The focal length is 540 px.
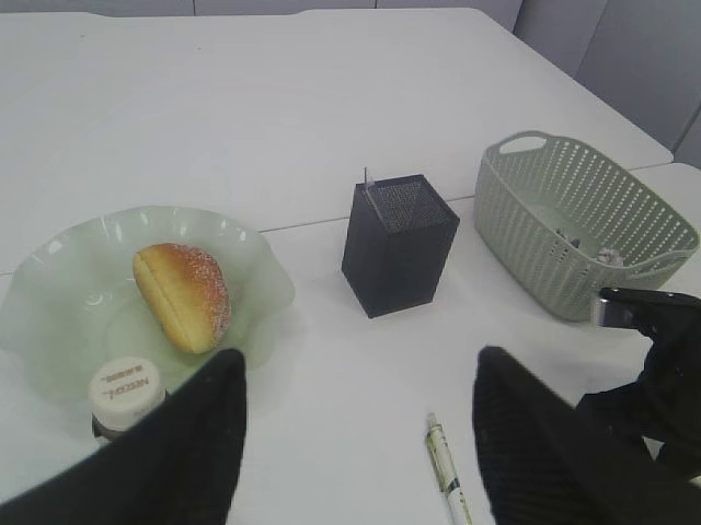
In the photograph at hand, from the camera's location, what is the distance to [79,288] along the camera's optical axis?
46.8cm

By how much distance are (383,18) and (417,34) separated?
9.0 centimetres

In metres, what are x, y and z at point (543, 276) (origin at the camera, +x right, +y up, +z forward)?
(0.187, -0.032, 0.526)

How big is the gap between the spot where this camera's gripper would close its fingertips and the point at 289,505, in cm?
30.3

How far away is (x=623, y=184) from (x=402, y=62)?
0.484 m

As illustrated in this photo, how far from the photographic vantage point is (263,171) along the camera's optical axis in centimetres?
66.5

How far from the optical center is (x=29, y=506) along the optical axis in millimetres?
64

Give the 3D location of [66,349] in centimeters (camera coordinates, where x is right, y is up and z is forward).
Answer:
(-22.4, -8.3, 42.7)

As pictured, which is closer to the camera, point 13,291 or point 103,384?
point 103,384

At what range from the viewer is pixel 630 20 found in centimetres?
111.3

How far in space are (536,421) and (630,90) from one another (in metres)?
1.237

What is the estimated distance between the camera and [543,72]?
1003 mm

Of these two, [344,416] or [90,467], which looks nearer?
[90,467]

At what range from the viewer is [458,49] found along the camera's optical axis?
40.50 inches

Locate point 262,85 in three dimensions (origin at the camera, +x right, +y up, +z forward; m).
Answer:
(-0.137, 0.241, 0.825)

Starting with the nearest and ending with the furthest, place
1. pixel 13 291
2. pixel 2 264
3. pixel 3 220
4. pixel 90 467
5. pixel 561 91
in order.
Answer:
pixel 90 467, pixel 13 291, pixel 2 264, pixel 3 220, pixel 561 91

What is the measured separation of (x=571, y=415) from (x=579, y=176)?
2.004 ft

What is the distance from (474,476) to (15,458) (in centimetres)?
33.1

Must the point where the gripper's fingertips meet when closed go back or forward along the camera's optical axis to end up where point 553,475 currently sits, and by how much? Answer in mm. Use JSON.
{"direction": "back", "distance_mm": 42}

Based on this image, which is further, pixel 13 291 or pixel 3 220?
pixel 3 220

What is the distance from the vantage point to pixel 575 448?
79mm

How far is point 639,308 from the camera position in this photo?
1.220ft

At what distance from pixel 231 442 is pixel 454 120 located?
775 millimetres

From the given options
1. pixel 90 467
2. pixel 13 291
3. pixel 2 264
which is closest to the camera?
pixel 90 467

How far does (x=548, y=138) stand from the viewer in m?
0.635

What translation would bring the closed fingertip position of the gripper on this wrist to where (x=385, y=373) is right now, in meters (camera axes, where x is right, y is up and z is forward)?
(0.027, -0.082, 0.349)

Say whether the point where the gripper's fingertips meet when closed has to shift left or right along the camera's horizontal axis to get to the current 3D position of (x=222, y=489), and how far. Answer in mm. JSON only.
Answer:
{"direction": "left", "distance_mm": 26}
